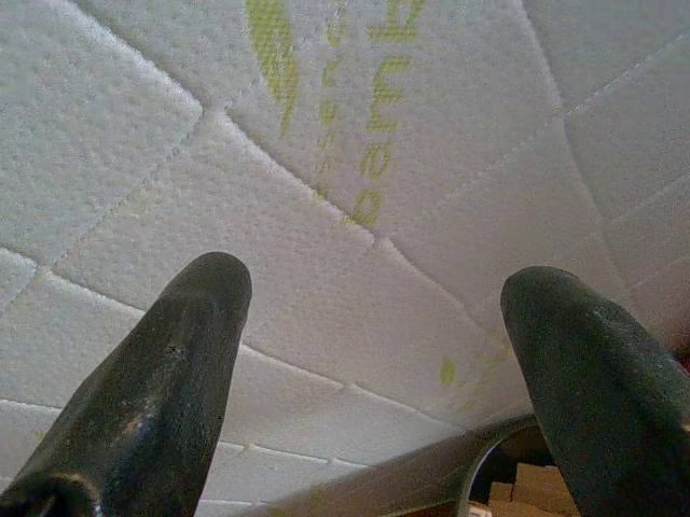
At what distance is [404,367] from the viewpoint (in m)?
0.344

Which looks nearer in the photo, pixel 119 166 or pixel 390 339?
pixel 119 166

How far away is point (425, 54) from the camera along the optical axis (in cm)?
16.8

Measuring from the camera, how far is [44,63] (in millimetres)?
140

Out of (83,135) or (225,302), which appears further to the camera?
(83,135)

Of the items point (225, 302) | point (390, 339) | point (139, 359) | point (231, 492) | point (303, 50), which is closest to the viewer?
point (139, 359)

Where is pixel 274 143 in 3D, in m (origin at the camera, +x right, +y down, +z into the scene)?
(-0.030, -0.048, 0.180)

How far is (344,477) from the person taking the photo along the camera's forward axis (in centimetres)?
49.4

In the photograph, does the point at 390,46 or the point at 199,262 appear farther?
the point at 390,46

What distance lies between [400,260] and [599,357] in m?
0.183

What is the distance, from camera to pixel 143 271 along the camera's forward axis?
8.29 inches

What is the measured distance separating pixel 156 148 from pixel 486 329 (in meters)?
0.262

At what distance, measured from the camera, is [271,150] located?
18.1 centimetres

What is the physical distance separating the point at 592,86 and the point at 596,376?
0.583 ft

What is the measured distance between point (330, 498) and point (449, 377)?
0.271m

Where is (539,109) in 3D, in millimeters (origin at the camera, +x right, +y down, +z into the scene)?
(89, -70, 199)

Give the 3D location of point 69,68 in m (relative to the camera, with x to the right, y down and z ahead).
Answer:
(-0.091, -0.063, 0.142)

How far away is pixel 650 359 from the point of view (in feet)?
0.211

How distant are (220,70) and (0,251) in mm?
124

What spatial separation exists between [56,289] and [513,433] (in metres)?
0.476

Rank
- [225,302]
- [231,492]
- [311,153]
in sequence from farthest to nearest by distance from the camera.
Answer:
[231,492] > [311,153] > [225,302]

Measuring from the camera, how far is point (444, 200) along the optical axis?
22.6 centimetres

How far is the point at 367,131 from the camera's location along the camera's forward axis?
7.34 inches
